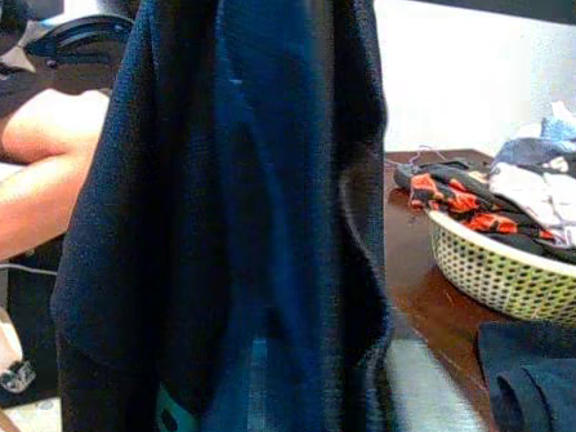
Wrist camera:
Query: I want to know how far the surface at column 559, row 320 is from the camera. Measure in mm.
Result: Roughly 522 millimeters
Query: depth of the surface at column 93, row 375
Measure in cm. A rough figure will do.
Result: Roughly 12 centimeters
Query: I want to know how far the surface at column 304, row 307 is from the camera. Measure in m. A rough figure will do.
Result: Roughly 0.07 meters
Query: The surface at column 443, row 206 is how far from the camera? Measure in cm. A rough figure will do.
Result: Roughly 57 centimeters
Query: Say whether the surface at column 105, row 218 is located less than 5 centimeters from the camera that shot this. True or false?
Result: False
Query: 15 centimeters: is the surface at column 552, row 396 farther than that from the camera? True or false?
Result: True
